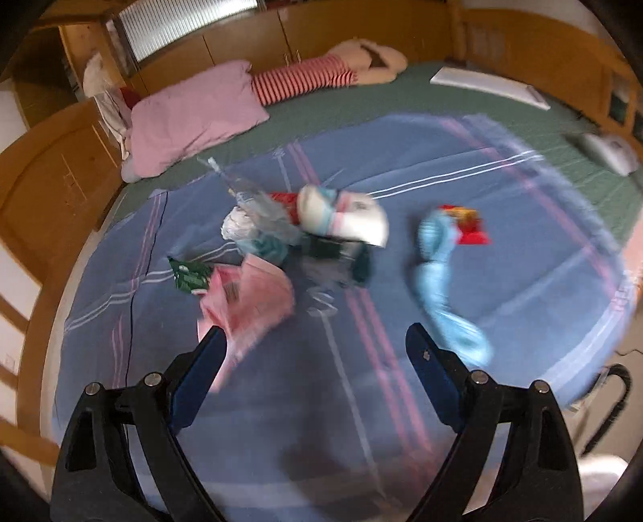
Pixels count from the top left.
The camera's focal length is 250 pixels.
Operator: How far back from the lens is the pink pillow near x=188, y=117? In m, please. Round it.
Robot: about 0.63 meters
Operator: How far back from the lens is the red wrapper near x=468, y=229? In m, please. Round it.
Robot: about 0.22 meters
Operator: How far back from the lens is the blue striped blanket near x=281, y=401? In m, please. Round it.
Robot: about 0.19 meters
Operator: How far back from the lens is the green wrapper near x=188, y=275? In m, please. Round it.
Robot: about 0.28 meters
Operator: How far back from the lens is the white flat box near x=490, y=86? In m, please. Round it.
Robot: about 0.62 meters
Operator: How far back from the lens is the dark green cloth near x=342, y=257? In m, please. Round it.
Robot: about 0.21 meters
